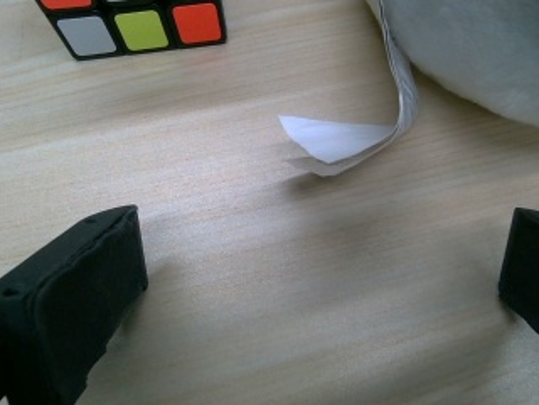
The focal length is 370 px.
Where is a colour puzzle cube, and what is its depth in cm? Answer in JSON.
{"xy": [135, 26], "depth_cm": 12.2}
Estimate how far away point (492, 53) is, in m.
0.083
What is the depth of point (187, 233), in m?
0.104
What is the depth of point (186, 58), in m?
0.133
